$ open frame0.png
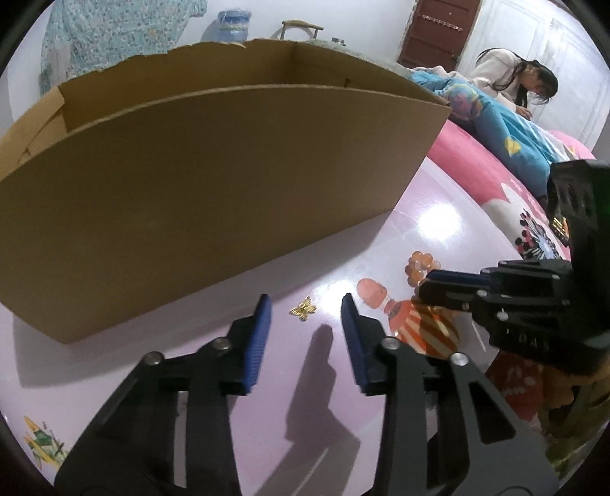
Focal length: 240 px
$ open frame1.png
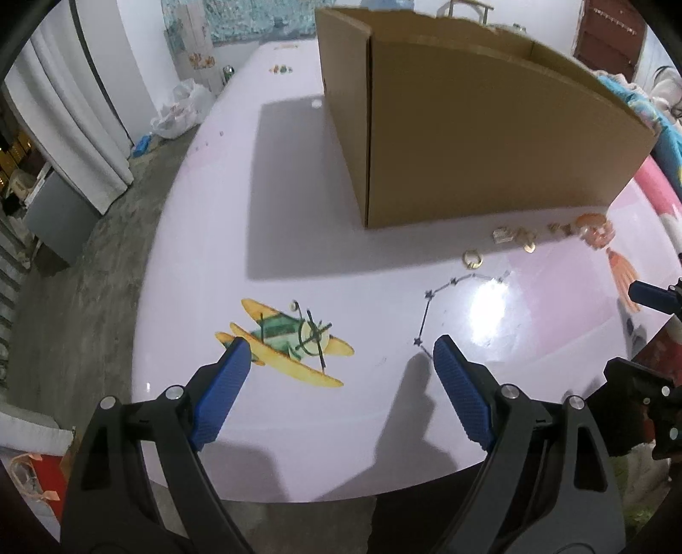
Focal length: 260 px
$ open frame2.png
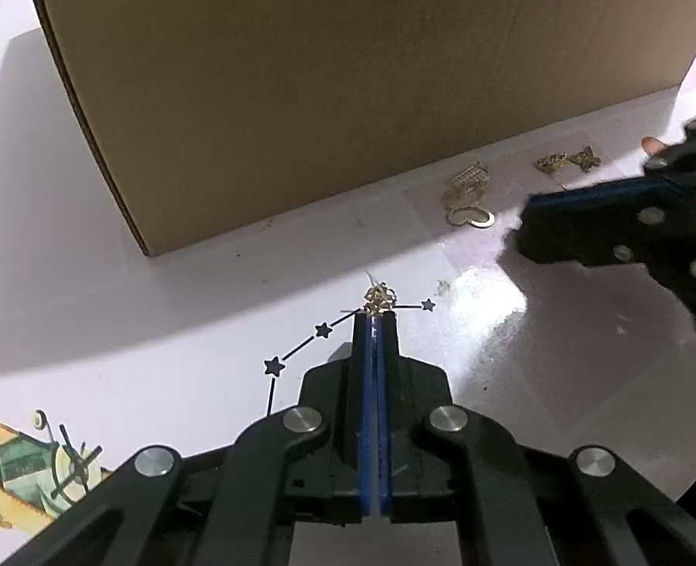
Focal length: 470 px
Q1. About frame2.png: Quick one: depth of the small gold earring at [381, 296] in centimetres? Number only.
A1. 14.1

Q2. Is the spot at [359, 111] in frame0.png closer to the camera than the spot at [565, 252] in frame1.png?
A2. yes

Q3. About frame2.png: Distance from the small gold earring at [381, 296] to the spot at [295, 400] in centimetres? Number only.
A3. 4.1

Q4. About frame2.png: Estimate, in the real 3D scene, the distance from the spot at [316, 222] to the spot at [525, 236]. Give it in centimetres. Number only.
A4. 6.8

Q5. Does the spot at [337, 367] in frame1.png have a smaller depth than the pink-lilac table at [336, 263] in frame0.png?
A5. yes

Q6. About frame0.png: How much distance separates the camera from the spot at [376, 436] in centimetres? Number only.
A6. 9.4

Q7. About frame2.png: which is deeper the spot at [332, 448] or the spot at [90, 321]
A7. spot at [90, 321]

